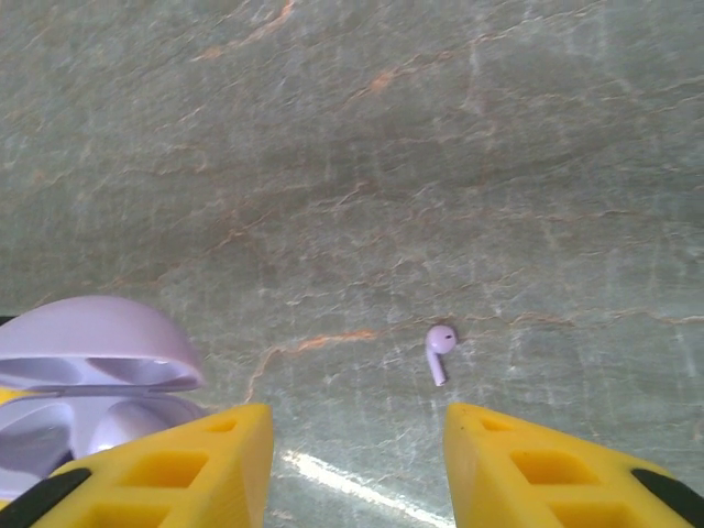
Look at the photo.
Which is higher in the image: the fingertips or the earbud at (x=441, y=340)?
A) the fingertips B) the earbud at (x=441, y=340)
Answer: B
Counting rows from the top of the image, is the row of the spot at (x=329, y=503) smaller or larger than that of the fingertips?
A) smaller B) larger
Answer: B
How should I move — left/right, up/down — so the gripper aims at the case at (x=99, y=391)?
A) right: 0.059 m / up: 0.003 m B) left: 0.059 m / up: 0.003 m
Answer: B
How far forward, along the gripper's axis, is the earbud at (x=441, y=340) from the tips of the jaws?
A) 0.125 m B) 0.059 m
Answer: A
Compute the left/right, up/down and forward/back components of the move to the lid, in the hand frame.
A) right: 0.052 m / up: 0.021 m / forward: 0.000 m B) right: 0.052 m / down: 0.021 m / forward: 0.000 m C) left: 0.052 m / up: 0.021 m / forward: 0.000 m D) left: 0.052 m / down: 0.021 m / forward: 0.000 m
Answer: C
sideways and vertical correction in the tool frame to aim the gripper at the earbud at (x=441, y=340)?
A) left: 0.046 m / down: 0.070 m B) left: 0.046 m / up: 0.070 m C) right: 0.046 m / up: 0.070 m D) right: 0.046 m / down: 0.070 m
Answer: D
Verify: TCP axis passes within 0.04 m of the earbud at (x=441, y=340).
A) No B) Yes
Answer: A
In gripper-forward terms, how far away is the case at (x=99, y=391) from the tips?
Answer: 0.005 m
